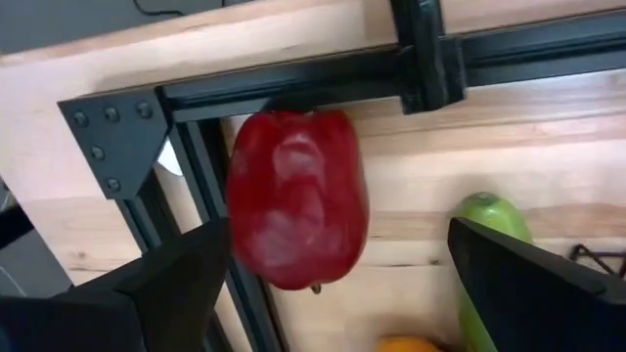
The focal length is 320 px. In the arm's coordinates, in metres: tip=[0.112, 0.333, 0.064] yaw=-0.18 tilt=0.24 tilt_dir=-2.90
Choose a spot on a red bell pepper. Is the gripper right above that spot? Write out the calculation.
Red bell pepper: at (297, 199)
Where the gripper would land: (351, 204)
Gap right in the image ≈ -0.020 m
Gap up in the image ≈ 0.004 m
Image right, in the arm's axes = (cos(yaw), sin(yaw)) = (cos(-0.18), sin(-0.18)) = (0.984, -0.179)
Image up, in the arm's axes = (-sin(yaw), cos(yaw)) = (0.179, 0.984)
Move = gap right · image right + gap up · image up = -0.020 · (0.984, -0.179) + 0.004 · (0.179, 0.984) = (-0.019, 0.008) m
Goal = tip + move = (0.112, 0.333) + (-0.019, 0.008) = (0.093, 0.341) m
Distance to move = √((-0.019)² + 0.008²) = 0.021 m
Lined up (within 0.02 m)? 0.021 ≥ 0.02, so no
